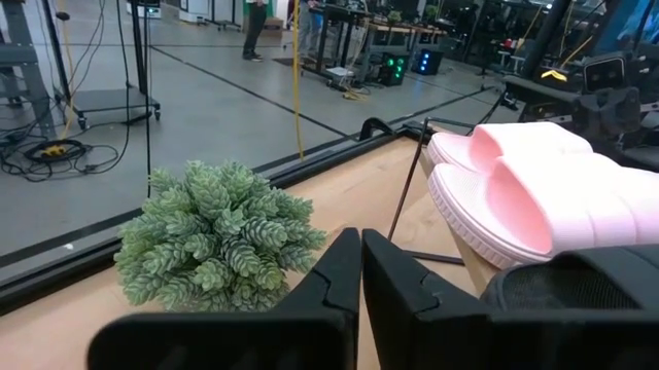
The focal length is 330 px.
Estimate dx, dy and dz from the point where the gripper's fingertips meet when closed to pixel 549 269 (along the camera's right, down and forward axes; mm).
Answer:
(105, 24, 65)

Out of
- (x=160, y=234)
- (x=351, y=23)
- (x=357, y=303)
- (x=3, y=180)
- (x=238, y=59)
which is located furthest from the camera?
(x=238, y=59)

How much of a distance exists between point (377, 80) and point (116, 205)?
3.816 m

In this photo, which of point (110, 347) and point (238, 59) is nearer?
point (110, 347)

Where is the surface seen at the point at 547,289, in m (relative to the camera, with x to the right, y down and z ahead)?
(0.105, 0.050, 0.162)

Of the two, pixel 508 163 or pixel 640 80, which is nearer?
pixel 508 163

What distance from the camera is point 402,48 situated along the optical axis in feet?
14.849

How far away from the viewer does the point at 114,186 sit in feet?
5.851

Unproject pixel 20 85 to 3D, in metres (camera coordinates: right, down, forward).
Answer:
(-1.766, -0.581, 1.866)

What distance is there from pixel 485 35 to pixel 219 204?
5479 millimetres

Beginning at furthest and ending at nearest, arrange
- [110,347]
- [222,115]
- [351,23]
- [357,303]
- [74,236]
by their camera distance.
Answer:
[351,23] → [222,115] → [74,236] → [357,303] → [110,347]

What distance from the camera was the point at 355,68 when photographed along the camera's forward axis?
14.749ft

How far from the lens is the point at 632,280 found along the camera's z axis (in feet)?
0.452

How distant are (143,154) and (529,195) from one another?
7.696ft

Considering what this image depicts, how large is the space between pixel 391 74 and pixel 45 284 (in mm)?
4776

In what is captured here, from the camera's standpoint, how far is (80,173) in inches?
71.63

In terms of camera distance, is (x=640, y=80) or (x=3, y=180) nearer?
(x=640, y=80)

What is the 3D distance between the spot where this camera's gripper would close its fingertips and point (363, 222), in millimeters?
379

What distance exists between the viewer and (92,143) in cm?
212.0

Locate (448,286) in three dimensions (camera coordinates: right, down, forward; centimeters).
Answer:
(2.4, 2.0, 6.7)

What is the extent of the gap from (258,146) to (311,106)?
1145mm

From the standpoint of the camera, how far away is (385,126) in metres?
0.778

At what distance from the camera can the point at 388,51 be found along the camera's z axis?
4490 mm

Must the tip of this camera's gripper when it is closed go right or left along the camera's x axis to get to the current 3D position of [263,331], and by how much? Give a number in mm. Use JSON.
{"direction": "left", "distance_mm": 17}

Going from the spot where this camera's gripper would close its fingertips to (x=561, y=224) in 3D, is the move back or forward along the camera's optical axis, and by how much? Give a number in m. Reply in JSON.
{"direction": "forward", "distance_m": 0.076}

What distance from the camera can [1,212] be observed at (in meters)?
1.470

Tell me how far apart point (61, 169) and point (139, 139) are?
1.780 feet
